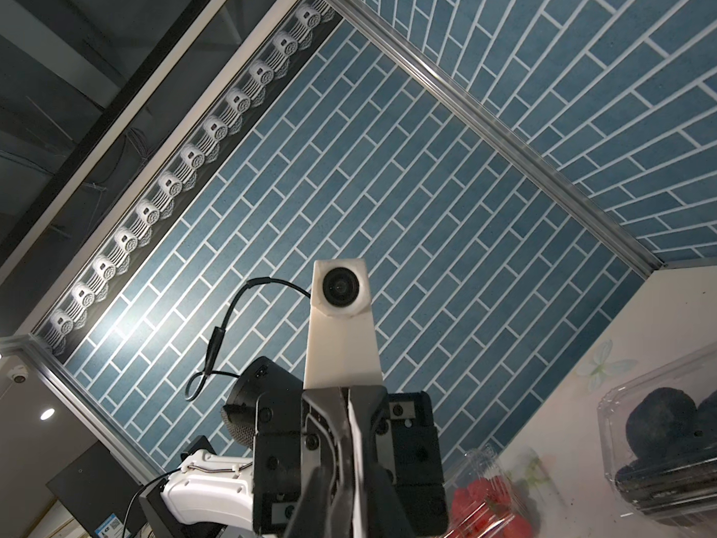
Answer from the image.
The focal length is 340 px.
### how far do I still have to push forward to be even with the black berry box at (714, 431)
16.5 cm

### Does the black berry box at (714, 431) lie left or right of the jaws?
Right

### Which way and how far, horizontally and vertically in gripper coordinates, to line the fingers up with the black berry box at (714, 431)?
Right by 34.3 cm / down by 16.7 cm

